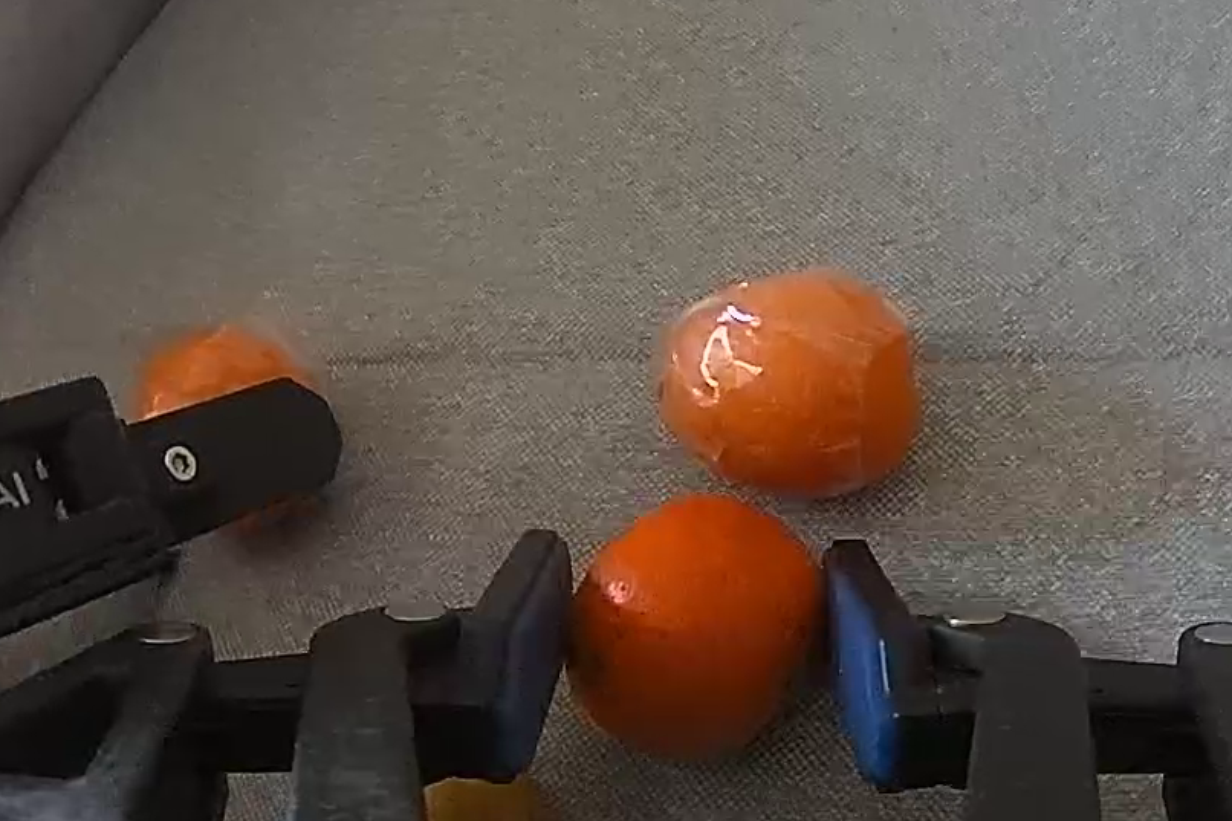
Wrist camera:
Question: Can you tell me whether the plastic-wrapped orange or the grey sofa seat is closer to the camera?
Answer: The plastic-wrapped orange

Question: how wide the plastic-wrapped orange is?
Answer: About 1.6 inches

